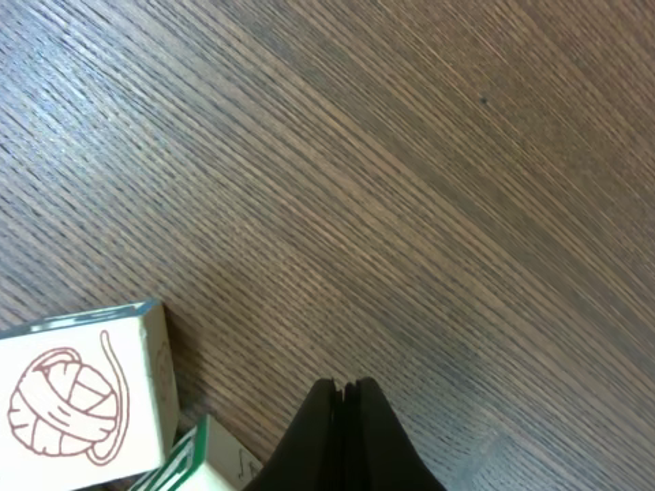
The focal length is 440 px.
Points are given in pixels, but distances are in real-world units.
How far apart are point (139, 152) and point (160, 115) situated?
0.035 feet

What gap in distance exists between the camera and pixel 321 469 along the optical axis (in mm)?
62

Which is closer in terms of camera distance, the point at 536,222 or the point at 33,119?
the point at 33,119

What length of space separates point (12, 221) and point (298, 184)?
0.225 ft

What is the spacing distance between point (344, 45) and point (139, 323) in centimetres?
9.1

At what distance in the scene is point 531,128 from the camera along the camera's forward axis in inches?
5.43

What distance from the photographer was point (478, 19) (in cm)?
13.4

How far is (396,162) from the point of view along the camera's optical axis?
0.420ft

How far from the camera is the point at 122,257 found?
0.368 ft

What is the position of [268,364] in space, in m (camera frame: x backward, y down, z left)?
(-0.120, 0.032, 0.016)

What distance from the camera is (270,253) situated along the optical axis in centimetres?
12.0

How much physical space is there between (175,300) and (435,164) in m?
0.082

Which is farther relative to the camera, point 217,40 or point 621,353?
point 621,353

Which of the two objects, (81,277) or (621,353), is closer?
(81,277)

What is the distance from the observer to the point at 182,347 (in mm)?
115

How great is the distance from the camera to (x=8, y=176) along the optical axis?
0.107m

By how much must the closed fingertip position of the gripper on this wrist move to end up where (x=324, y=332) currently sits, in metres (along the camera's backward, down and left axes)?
(-0.028, -0.010, 0.005)

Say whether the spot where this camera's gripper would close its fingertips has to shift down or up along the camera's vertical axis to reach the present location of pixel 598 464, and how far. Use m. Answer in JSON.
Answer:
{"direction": "down", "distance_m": 0.040}

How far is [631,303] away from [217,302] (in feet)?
0.447

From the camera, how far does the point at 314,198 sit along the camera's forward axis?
0.123 metres

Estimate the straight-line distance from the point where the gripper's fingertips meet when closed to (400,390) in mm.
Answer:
38

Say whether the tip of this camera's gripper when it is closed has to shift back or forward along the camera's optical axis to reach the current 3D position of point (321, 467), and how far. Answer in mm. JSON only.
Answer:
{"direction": "back", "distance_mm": 33}

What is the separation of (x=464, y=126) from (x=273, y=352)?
8.7 centimetres

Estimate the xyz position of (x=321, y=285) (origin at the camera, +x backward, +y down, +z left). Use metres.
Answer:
(-0.123, 0.011, 0.002)

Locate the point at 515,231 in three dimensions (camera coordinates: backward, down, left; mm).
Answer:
(-137, -4, -59)
